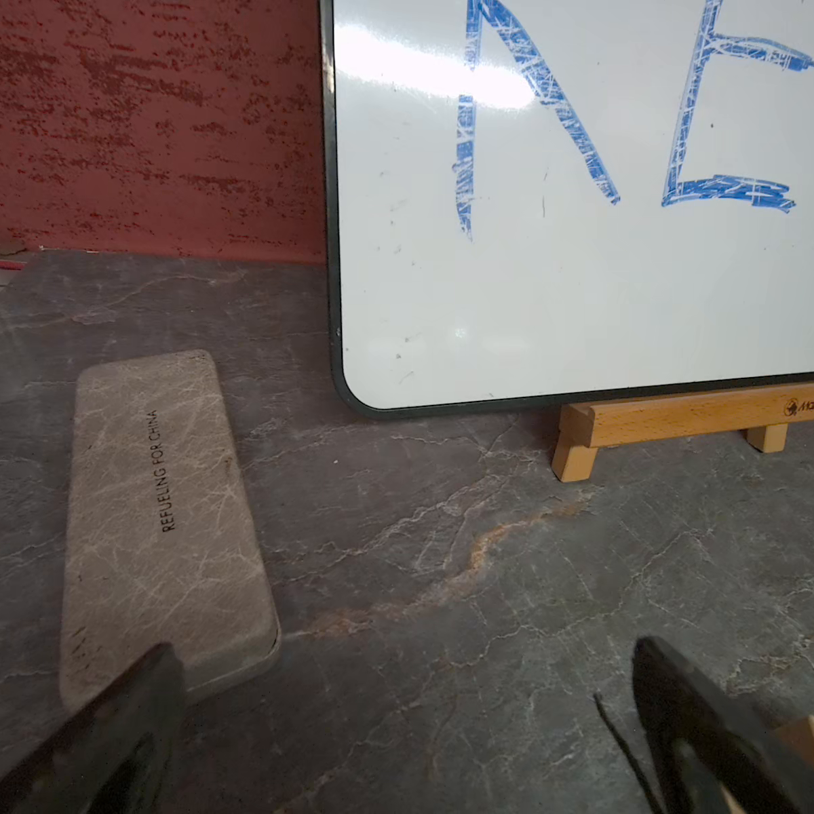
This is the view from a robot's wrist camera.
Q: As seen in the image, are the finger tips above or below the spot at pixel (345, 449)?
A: Below.
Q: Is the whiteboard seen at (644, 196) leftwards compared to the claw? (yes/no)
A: No
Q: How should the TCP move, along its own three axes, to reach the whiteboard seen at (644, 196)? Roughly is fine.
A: 11cm right, 7cm up, 18cm forward.
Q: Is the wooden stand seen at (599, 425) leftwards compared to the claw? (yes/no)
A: No
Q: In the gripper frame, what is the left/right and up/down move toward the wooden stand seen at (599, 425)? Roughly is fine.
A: 9cm right, 2cm down.
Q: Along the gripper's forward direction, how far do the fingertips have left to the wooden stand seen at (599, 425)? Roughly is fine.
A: Approx. 13cm.
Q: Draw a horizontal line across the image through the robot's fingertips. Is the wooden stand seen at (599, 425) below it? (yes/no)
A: No.
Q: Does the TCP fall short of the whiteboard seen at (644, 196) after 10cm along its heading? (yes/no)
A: Yes
